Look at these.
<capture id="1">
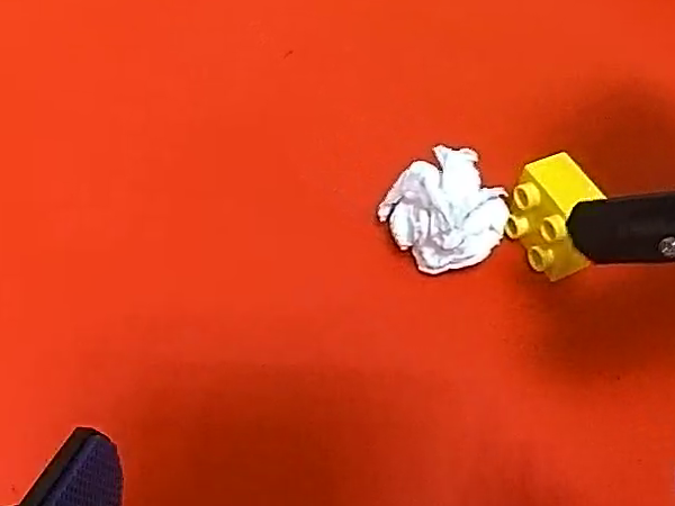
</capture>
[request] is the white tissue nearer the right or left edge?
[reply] right
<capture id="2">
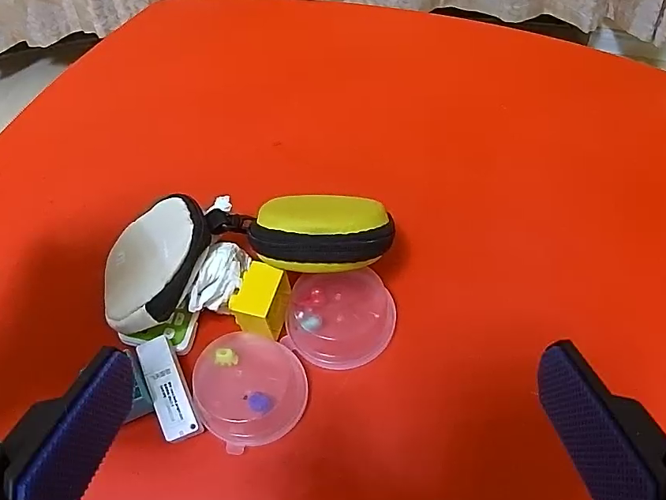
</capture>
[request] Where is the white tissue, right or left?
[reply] left
